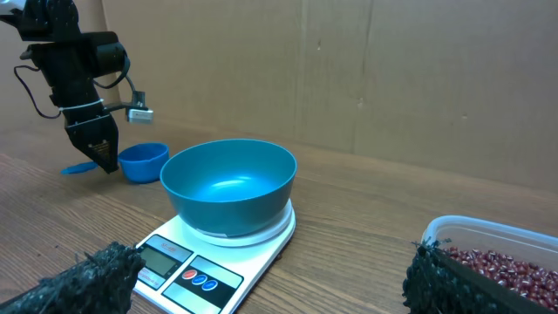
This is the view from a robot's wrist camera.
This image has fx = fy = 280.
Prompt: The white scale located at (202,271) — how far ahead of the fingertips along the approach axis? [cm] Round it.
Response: 15

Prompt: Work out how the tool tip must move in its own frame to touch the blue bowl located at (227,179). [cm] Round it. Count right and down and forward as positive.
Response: (-8, 14, 31)

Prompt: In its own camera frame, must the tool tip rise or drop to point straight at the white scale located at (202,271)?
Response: down

